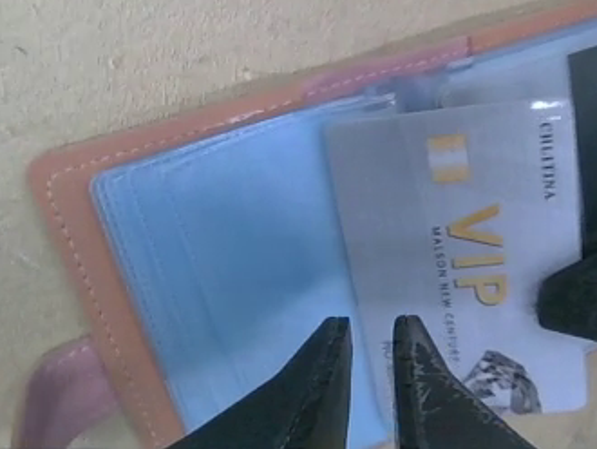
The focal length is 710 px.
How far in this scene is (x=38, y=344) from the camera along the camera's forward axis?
16.3 cm

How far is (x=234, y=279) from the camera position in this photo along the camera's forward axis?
0.167m

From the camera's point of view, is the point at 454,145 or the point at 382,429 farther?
the point at 382,429

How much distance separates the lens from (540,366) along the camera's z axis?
170mm

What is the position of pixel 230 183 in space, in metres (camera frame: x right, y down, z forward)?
(-0.015, -0.009, 0.161)

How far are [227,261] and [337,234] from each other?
2.7 centimetres

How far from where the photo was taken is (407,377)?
10.4 cm

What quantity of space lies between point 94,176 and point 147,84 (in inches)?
0.87

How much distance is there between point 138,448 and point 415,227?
85 millimetres

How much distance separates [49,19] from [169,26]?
0.022 meters

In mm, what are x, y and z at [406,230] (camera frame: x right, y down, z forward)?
(26, 1, 166)

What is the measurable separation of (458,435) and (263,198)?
0.301 feet

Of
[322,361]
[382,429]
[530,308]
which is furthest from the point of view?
[382,429]

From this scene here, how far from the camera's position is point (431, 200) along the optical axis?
0.530ft

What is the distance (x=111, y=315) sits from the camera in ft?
0.542

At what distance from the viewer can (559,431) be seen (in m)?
0.219

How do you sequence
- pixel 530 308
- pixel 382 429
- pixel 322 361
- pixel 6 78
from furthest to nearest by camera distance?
pixel 382 429 → pixel 530 308 → pixel 6 78 → pixel 322 361

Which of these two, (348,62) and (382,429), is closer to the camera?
(348,62)

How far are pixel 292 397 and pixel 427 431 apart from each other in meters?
0.022

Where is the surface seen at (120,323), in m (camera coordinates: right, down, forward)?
(-0.039, 0.022, 0.166)

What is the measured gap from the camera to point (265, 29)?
0.154 meters

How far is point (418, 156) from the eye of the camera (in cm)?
15.9

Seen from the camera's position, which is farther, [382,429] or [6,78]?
[382,429]
